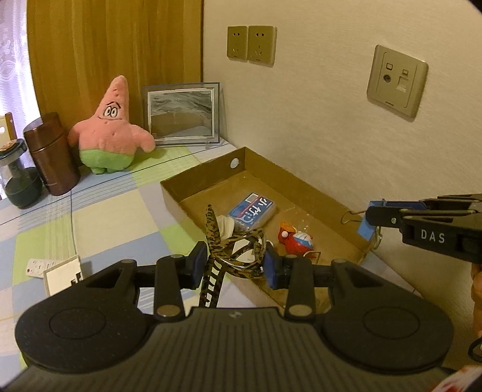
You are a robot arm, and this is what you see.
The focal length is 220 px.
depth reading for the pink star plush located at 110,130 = 0.455 meters
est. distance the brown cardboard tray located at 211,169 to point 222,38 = 0.361 meters
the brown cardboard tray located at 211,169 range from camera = 0.462 meters
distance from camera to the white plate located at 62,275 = 0.276 meters
